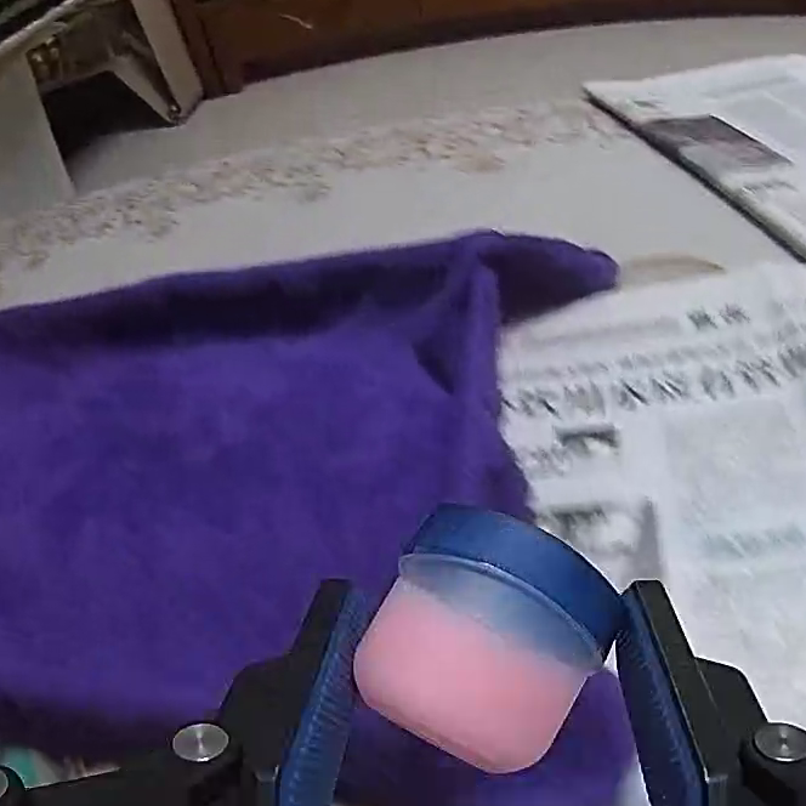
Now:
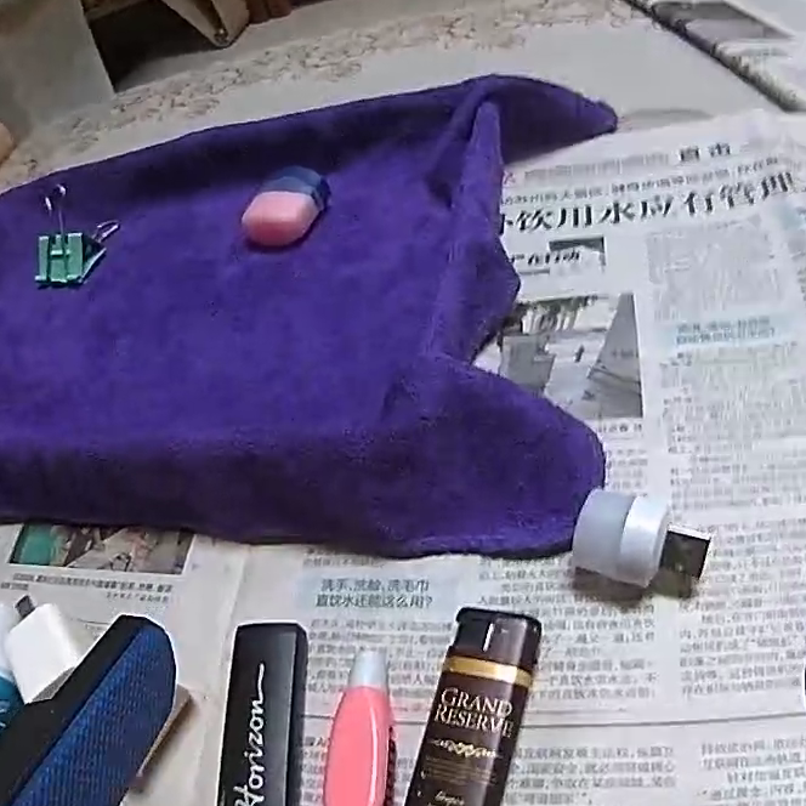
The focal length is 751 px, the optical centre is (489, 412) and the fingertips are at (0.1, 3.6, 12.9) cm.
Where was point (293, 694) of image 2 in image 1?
out of view
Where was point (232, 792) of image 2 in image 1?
out of view
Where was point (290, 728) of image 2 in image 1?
out of view
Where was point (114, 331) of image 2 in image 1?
[80, 509]
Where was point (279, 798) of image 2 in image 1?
out of view
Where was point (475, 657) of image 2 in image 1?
out of view
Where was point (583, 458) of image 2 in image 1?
[615, 715]
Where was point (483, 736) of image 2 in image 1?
out of view
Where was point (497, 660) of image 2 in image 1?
out of view
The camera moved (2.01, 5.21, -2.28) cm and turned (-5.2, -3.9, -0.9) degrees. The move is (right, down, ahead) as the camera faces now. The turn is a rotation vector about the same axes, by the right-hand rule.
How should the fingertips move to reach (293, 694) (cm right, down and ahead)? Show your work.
In image 1: out of view, so can't triangulate
Estimated depth ≈ 18.7 cm
Right of the camera ≈ -5.3 cm
Down from the camera ≈ 7.6 cm
Offset = (right, down, depth) - fingertips = (-5.3, 7.6, 18.7) - (0.1, 3.6, 12.9) = (-5.4, 4.0, 5.8) cm
Is that point where the fingertips would close? no
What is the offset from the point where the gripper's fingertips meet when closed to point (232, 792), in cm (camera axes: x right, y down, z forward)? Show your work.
In image 1: out of view, so can't triangulate
Estimated depth ≈ 16.7 cm
Right of the camera ≈ -6.6 cm
Down from the camera ≈ 9.8 cm
Offset = (right, down, depth) - fingertips = (-6.6, 9.8, 16.7) - (0.1, 3.6, 12.9) = (-6.7, 6.2, 3.8) cm
Is that point where the fingertips would close? no
